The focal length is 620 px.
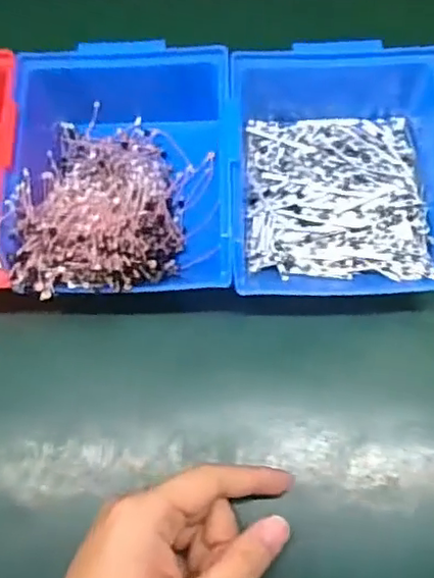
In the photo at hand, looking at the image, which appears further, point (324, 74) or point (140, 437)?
point (324, 74)

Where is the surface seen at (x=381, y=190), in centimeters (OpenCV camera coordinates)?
(10.0, -5.9, 37.6)

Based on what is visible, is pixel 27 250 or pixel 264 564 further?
pixel 27 250

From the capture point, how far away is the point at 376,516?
0.335 m

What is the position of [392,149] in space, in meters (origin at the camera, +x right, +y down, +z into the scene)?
(0.111, -0.087, 0.393)

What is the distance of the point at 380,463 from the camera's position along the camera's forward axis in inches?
13.48

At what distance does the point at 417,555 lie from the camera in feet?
1.087

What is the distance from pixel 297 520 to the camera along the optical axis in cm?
33.7

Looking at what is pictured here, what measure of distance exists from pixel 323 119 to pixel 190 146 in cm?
8.8

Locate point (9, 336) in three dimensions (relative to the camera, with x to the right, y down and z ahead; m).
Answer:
(-0.129, 0.031, 0.392)

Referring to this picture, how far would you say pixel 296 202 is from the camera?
14.82 inches

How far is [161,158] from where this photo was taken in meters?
0.405

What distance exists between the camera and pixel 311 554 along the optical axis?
1.094ft

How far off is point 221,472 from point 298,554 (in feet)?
0.254

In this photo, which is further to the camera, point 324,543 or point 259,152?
point 259,152

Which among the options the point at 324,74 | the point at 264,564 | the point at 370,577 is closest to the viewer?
the point at 264,564

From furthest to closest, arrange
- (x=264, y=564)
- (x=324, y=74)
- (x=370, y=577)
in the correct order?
(x=324, y=74) > (x=370, y=577) > (x=264, y=564)

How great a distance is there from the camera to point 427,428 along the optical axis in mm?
348

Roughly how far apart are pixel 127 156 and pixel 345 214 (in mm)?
140

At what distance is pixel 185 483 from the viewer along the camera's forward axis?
29.4cm

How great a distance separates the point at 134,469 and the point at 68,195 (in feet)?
0.521

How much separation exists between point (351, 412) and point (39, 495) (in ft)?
0.609

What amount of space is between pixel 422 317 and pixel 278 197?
0.114 meters
